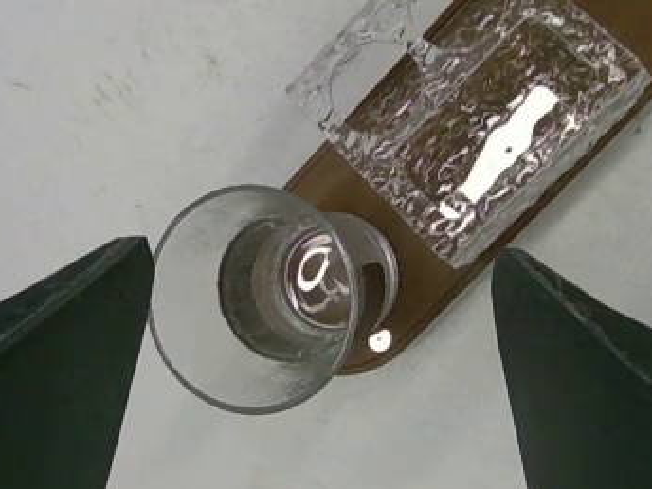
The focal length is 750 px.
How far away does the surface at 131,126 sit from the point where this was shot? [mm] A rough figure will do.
~441 mm
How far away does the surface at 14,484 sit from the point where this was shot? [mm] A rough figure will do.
~96 mm
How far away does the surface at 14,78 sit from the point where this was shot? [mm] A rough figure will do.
~466 mm
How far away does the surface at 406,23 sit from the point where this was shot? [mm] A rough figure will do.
~284 mm
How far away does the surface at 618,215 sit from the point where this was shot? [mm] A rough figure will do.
~360 mm
